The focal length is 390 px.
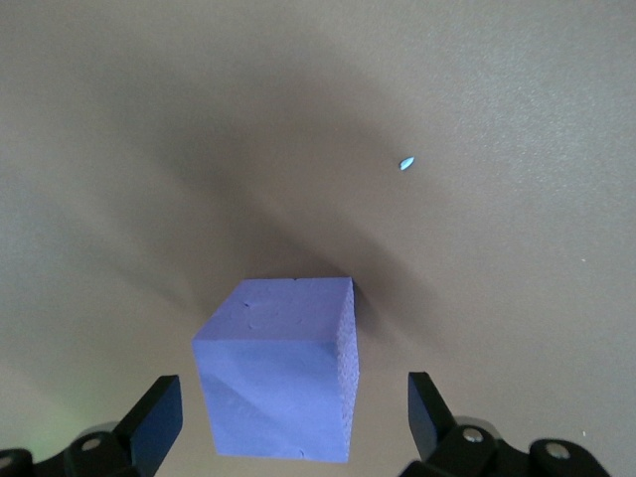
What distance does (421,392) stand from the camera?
0.433 feet

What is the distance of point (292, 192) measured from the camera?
18.3cm

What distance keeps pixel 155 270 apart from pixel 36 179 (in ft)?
0.260

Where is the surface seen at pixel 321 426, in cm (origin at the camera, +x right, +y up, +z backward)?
(0.0, -7.4, -15.1)

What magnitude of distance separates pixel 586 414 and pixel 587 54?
173 millimetres

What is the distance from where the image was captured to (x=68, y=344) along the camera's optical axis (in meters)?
0.237

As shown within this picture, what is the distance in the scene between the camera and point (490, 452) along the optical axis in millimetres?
97

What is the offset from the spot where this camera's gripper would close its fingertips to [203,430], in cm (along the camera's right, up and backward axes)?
(-6.4, -6.1, -7.9)

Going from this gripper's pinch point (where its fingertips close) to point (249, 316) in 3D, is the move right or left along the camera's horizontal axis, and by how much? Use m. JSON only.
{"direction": "left", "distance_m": 0.019}

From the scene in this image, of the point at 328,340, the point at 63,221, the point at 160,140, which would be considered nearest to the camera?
the point at 328,340

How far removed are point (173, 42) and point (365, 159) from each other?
10.0 centimetres

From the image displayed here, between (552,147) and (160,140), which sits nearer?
(552,147)

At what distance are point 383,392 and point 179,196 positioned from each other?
15.1cm

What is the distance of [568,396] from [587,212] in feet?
0.318

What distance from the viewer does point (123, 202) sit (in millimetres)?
200

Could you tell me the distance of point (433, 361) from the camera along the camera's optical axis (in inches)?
7.89

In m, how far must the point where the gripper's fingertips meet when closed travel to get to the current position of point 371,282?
0.060

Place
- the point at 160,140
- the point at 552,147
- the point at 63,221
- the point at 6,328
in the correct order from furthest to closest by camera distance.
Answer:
the point at 6,328 → the point at 63,221 → the point at 160,140 → the point at 552,147

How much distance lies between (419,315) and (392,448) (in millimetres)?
90

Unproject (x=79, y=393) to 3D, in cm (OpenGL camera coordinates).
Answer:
(-15.7, -10.0, -24.9)

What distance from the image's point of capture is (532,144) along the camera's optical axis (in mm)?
160

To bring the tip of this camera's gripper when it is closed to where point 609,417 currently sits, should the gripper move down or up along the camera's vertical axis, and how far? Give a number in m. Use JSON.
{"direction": "down", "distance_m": 0.031}

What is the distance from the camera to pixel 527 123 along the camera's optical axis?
0.158 m

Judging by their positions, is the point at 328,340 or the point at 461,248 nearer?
the point at 328,340

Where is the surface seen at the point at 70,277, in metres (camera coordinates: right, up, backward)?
(-0.145, -0.022, -0.221)

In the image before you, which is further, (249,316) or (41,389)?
(41,389)

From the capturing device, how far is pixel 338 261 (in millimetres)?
191
